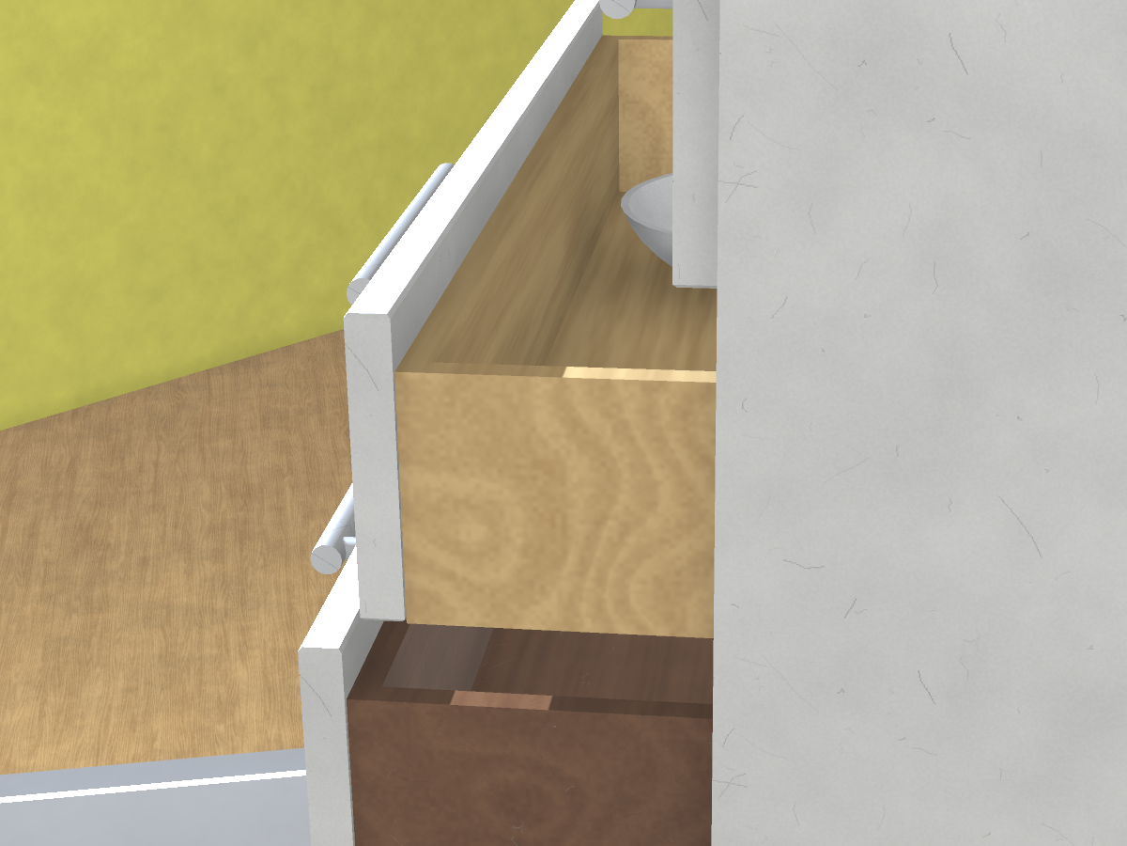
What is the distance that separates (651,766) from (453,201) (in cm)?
17.6

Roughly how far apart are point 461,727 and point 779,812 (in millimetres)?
88

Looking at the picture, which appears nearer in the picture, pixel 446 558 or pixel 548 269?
pixel 446 558

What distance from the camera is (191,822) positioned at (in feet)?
7.019

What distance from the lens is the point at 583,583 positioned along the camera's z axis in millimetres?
559

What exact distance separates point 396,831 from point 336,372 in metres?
3.281

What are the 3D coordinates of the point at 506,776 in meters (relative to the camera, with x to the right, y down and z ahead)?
(-0.015, 0.096, 0.584)

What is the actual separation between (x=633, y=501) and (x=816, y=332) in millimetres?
69

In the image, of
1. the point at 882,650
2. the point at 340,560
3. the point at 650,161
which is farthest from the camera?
the point at 650,161

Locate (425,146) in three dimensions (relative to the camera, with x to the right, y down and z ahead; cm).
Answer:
(-26.1, -52.6, 410.0)

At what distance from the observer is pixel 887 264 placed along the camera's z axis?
506 millimetres

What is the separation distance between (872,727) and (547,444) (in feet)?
0.361

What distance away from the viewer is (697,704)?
576 mm

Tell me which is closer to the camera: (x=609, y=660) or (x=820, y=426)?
(x=820, y=426)

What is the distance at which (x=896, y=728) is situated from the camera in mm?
550

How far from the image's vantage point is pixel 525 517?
555 mm

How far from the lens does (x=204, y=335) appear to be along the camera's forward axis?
151.73 inches

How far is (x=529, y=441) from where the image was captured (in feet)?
1.795

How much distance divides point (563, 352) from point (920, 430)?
0.257 metres

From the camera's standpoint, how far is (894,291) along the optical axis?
50.8 cm

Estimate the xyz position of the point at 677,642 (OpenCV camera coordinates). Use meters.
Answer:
(0.040, 0.077, 0.757)

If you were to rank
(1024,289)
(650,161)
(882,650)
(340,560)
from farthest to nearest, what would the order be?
(650,161)
(340,560)
(882,650)
(1024,289)

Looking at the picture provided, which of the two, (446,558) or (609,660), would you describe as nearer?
(446,558)
